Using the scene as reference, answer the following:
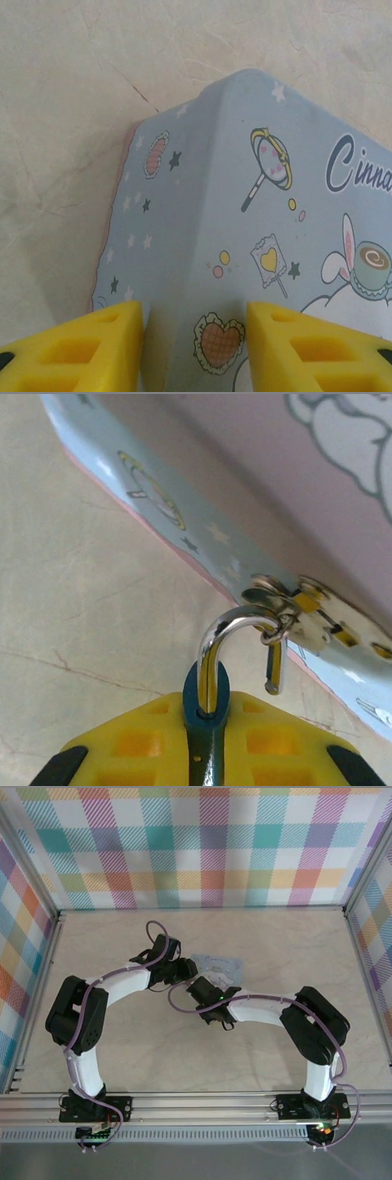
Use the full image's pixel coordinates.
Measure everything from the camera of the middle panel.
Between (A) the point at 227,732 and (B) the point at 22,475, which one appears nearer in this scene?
(A) the point at 227,732

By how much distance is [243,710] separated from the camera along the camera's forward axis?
79mm

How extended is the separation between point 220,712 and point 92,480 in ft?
0.27

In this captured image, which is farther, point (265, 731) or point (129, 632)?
point (129, 632)

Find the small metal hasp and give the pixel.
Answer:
(327, 628)

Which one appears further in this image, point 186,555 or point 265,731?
point 186,555

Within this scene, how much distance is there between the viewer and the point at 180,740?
0.215 feet

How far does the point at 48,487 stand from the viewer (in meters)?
0.10

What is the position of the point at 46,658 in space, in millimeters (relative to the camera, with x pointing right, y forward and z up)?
(-47, 101, -22)

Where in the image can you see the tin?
(147, 488)

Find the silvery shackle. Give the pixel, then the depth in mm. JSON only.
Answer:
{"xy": [225, 622], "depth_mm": 74}

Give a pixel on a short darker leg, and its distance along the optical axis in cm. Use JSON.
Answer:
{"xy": [274, 668], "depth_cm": 8.7}

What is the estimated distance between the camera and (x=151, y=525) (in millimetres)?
101

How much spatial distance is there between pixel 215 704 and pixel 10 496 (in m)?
0.09

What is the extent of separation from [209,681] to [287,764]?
0.02 metres

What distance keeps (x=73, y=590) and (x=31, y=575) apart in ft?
0.04

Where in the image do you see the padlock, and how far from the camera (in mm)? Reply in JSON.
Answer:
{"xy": [205, 689], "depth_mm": 74}

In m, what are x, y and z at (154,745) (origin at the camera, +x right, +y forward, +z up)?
(-0.009, 0.071, -0.034)

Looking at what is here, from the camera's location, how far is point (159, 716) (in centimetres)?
7.6

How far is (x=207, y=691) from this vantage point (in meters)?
0.07

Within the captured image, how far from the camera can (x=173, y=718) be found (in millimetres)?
76

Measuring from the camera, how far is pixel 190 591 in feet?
0.36
